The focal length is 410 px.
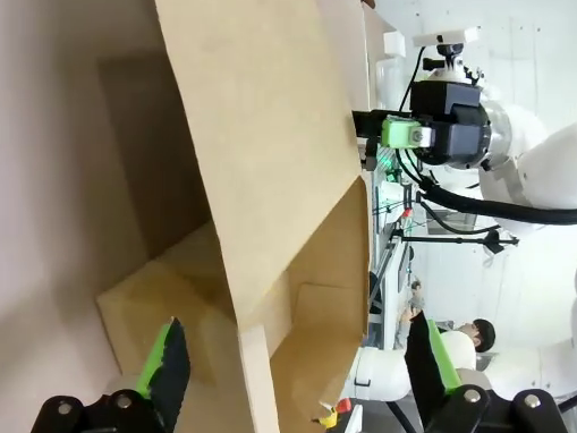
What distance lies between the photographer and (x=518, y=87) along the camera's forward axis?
257.4cm

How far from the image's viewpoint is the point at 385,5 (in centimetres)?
268.2

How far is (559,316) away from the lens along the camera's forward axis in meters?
3.070

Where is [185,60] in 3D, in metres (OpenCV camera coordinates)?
(-0.036, -0.055, 0.136)

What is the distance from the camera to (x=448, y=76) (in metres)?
0.409

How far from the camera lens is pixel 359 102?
28.63 inches

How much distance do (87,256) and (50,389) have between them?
71 millimetres

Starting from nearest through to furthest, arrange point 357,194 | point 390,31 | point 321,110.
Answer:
point 321,110
point 357,194
point 390,31

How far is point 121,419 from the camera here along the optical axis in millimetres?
90

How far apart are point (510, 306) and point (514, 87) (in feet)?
6.109

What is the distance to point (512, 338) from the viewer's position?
330.8 centimetres

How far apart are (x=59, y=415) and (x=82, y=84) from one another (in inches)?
6.13

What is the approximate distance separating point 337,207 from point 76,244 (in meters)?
0.253

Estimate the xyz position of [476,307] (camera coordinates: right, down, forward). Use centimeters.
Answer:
(167.2, 81.4, 332.9)

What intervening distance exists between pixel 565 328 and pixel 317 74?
3940 mm

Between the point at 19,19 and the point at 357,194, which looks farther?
the point at 357,194

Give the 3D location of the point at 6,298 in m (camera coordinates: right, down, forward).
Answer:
(-0.120, 0.036, 0.144)

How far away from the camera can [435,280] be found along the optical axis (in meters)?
3.376

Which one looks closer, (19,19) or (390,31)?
(19,19)

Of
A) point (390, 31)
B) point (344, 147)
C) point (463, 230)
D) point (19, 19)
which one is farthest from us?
point (463, 230)

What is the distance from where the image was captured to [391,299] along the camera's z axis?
2.045 m

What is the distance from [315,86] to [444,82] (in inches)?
7.26

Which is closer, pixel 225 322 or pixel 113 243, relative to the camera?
pixel 225 322
